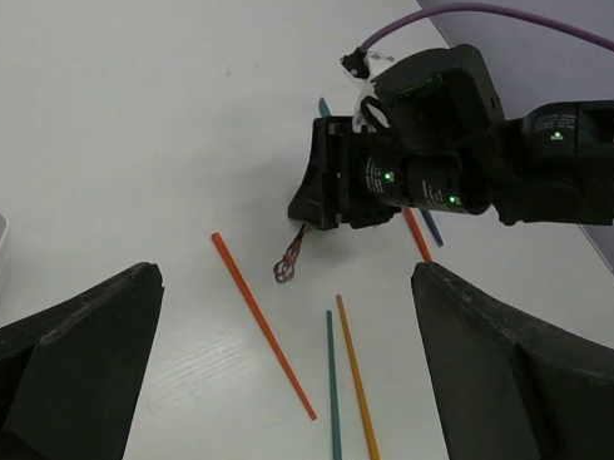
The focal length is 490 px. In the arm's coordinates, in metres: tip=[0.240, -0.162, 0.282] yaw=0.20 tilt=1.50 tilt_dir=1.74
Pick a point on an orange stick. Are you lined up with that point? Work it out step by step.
Orange stick: pixel (228, 258)
Going straight down, the gripper lands at: (143, 433)
Error right in the image ≈ 0.048 m
Error up in the image ≈ 0.153 m
Image right, in the arm's axes = (cos(yaw), sin(yaw)) = (cos(0.20), sin(0.20)) = (0.980, 0.199)
Image up, in the arm's axes = (-sin(yaw), cos(yaw)) = (-0.199, 0.980)
Move = error right × image right + error up × image up = 0.048 × (0.980, 0.199) + 0.153 × (-0.199, 0.980) = (0.017, 0.159) m
Goal = tip + move = (0.240, -0.162) + (0.017, 0.159) = (0.257, -0.003) m
Distance to move = √(0.017² + 0.159²) = 0.160 m
Lined up (within 0.02 m)? 0.160 ≥ 0.02, so no
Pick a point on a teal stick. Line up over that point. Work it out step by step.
Teal stick: pixel (331, 342)
Going straight down, the gripper lands at: (143, 433)
Error right in the image ≈ 0.155 m
Error up in the image ≈ 0.092 m
Image right, in the arm's axes = (cos(yaw), sin(yaw)) = (cos(0.20), sin(0.20)) = (0.980, 0.199)
Image up, in the arm's axes = (-sin(yaw), cos(yaw)) = (-0.199, 0.980)
Move = error right × image right + error up × image up = 0.155 × (0.980, 0.199) + 0.092 × (-0.199, 0.980) = (0.134, 0.121) m
Goal = tip + move = (0.240, -0.162) + (0.134, 0.121) = (0.374, -0.041) m
Distance to move = √(0.134² + 0.121²) = 0.181 m
Lined up to begin with (within 0.02 m)? 0.181 ≥ 0.02, so no
